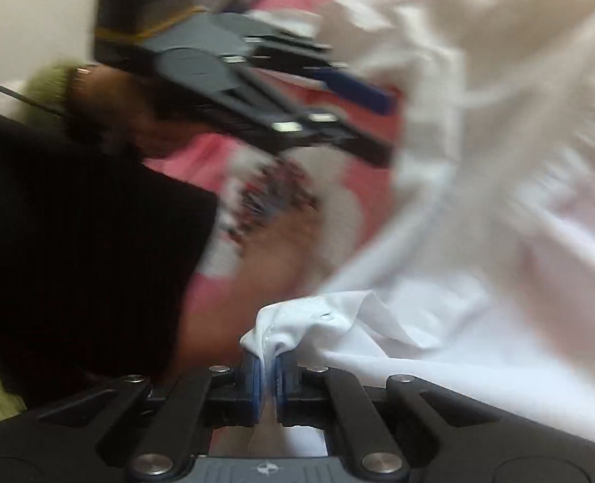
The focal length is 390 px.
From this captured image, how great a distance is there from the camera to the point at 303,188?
339mm

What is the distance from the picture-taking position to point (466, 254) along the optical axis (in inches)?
8.74

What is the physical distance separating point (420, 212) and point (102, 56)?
0.767ft

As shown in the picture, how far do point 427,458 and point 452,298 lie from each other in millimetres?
167

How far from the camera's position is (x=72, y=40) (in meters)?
1.112

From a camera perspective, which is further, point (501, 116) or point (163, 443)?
point (501, 116)

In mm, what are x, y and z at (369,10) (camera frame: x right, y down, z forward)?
(85, -259, 380)

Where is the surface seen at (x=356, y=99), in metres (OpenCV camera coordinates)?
(0.043, -0.102, 0.266)

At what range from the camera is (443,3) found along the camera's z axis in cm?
31.7

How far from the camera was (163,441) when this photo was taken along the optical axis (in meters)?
0.060

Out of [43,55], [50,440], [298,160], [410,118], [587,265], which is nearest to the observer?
[50,440]

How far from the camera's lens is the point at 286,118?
196 mm

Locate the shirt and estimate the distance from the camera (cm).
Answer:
[534, 211], 20.0 cm

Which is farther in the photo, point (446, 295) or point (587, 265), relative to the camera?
point (446, 295)

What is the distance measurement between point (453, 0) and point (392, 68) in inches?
4.27

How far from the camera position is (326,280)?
11.15 inches

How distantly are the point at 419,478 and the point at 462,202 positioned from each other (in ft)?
0.699

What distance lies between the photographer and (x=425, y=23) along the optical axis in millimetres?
320
